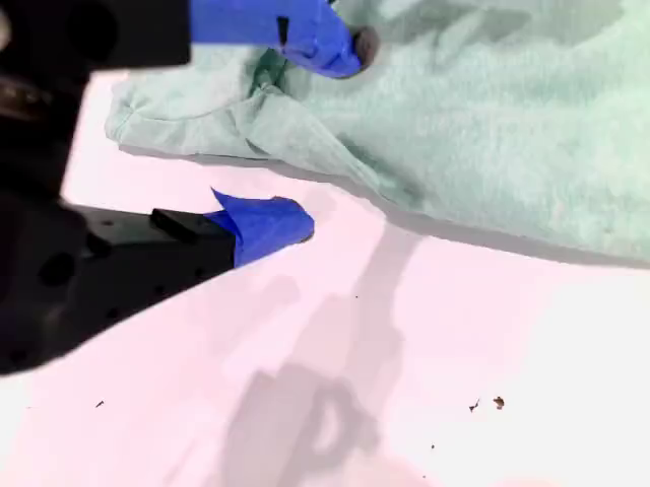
Query: Order the spot at pixel (335,413) and the spot at pixel (19,464) by distance to the camera: which is closest? Answer in a sentence.
Result: Weighing the spot at pixel (335,413) against the spot at pixel (19,464) for camera distance, the nearer is the spot at pixel (335,413).
Query: So how far away from us is the spot at pixel (265,426) in this picture? Roughly is fine. Answer in a sentence.
Result: From the viewpoint of this photo, the spot at pixel (265,426) is 15 cm away.
Query: Seen from the camera, which is farther off, the spot at pixel (423,363) or the spot at pixel (236,318)? Answer in a sentence.
Result: Between the spot at pixel (423,363) and the spot at pixel (236,318), the more distant from the lens is the spot at pixel (236,318).
Query: For this image, determine the depth of the spot at pixel (500,446). Roughly is fine. Answer in a sentence.
Result: The spot at pixel (500,446) appears at a camera distance of 12 cm.
Query: From this vantage point, how far off is the spot at pixel (414,435)? Roughly is fine. Answer in a sentence.
Result: The estimated depth of the spot at pixel (414,435) from the camera is 12 cm.
